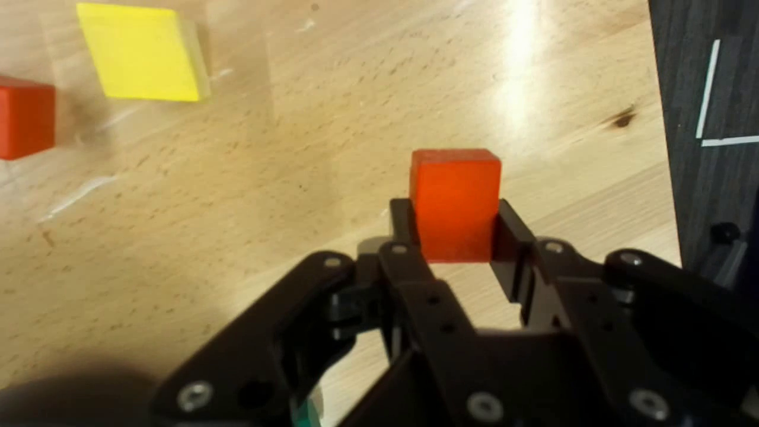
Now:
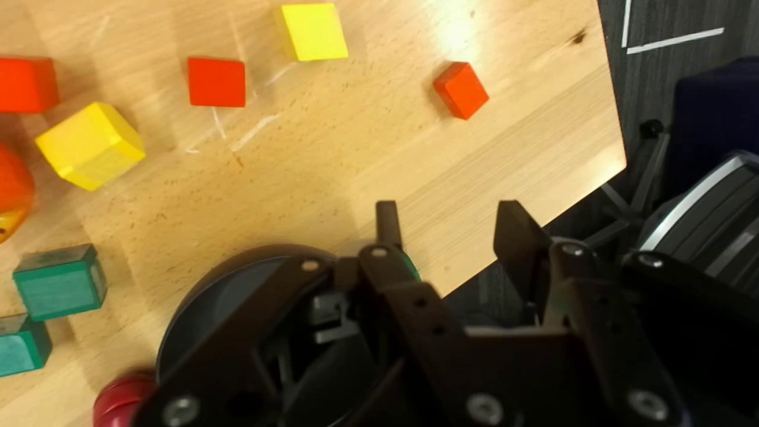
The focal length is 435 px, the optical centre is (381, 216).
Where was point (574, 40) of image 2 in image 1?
[615, 122]
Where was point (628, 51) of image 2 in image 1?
[703, 143]
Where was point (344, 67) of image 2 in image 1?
[233, 118]
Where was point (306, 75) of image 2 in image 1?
[168, 123]
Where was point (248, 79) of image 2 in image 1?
[66, 117]
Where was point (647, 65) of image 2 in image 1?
[725, 161]
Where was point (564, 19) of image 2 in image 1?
[601, 90]
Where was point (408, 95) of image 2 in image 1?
[338, 171]
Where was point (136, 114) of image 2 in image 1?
out of view
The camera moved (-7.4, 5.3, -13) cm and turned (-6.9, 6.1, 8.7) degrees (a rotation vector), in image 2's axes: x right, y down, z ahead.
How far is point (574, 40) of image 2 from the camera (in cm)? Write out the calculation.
In image 1: (615, 122)
Lens distortion: small
With the camera's turn undone = (615, 122) rotated by (6.9, -6.1, -8.7) degrees = (546, 41)
Shift in x = 546 - 574 = -28 px
Pixels from centre = 546 - 381 = 165 px
Depth = (focal length * move right - pixels from centre * move ahead) / shift = (435 * (-7.4) - 165 * (-13)) / (-28) = (-3219 - (-2145)) / (-28) = -1074 / (-28) = 38.4 cm
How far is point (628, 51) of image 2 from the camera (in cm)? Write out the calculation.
In image 1: (703, 143)
Lens distortion: small
With the camera's turn undone = (703, 143) rotated by (6.9, -6.1, -8.7) degrees = (628, 51)
Shift in x = 628 - 628 = 0 px, too small to triangulate
Depth ~ 159.4 cm
